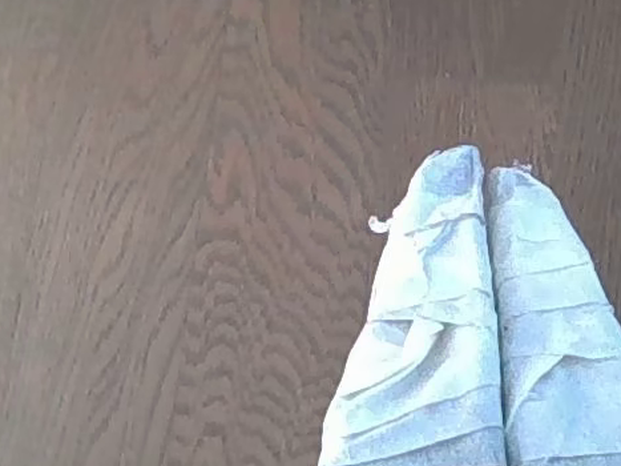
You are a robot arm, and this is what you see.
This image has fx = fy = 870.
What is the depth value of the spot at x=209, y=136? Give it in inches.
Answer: 26.8 in
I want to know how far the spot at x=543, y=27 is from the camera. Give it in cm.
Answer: 66.0 cm
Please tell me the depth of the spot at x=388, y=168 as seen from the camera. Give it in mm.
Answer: 658 mm
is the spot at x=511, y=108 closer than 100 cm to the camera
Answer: Yes
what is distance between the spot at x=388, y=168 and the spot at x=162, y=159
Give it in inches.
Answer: 6.9 in
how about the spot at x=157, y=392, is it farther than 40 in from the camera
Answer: No
